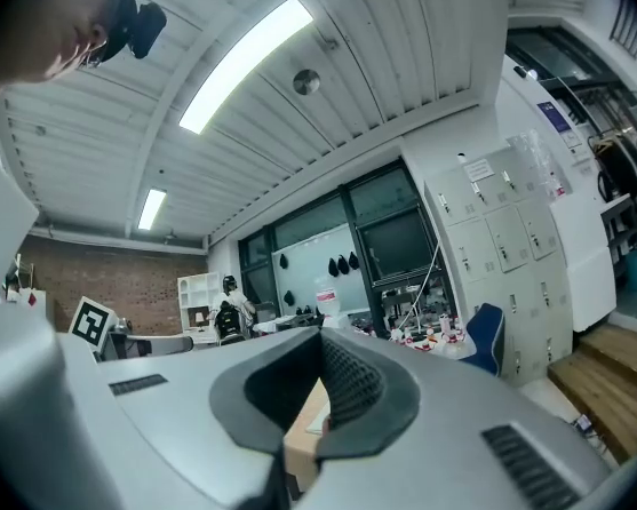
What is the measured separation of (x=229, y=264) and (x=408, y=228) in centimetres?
353.1

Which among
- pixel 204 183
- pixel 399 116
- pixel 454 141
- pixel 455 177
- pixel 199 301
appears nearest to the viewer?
pixel 455 177

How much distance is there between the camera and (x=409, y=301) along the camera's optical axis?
201.9cm

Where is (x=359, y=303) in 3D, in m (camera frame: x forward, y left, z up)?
(2.316, -0.565, -0.676)

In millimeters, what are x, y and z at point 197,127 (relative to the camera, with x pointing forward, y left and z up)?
(1033, 999, 1020)

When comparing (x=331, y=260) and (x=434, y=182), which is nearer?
(x=434, y=182)

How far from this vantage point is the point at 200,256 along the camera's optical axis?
405.6 cm

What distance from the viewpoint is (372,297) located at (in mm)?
2106

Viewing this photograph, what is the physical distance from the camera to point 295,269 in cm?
298.4

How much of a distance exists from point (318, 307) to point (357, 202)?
160.6 centimetres

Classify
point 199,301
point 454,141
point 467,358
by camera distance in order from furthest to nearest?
point 199,301 > point 454,141 > point 467,358

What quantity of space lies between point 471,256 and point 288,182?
253.9 cm

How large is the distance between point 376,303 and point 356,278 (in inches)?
17.42

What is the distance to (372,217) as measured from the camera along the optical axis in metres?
2.18

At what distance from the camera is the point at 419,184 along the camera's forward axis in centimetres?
163.7

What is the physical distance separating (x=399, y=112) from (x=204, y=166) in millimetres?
2585

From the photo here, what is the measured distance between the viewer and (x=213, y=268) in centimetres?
399.7

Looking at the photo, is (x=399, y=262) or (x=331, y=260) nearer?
(x=399, y=262)

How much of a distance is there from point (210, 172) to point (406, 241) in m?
2.82

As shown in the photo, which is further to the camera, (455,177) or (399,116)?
(399,116)

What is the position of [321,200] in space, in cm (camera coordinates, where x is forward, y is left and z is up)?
(274.9, -5.4, 89.2)

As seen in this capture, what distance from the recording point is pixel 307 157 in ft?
7.21

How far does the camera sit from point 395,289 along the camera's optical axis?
2.12 m
